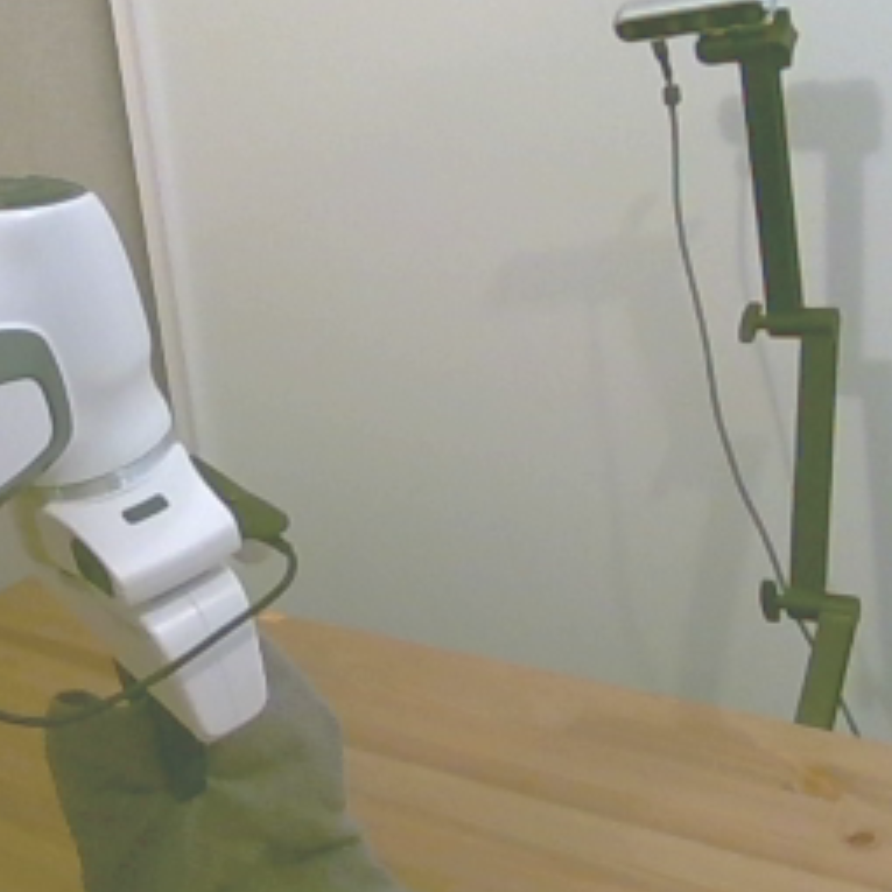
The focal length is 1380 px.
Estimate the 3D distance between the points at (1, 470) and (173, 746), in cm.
22.6
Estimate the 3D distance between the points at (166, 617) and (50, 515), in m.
0.07
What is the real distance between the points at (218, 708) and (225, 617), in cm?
4.3
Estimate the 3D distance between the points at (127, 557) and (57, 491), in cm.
4.9
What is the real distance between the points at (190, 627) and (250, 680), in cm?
4.2
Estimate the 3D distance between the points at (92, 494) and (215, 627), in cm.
8.2
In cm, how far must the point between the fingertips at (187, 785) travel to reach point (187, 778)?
1.9
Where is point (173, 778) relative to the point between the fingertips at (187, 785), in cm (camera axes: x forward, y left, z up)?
-2.1, 0.6, 1.0
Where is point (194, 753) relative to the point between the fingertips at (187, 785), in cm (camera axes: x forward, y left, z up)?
-2.2, -0.5, 2.3
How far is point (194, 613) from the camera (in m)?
0.62
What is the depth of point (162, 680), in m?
0.65
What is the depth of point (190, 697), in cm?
62.0
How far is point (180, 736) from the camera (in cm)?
72.8
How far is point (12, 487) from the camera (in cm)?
57.8
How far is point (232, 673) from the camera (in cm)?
62.8
